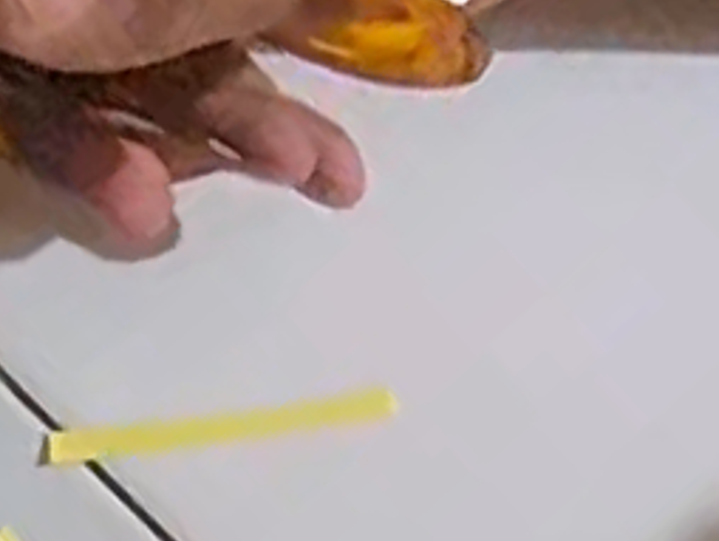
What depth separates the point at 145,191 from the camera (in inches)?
9.43

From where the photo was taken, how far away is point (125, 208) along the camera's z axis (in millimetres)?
239

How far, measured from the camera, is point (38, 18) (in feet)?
0.52

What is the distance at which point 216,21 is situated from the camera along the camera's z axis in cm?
18.4

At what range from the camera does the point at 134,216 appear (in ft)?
0.79

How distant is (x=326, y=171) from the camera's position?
9.85 inches

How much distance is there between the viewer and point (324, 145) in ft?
0.82
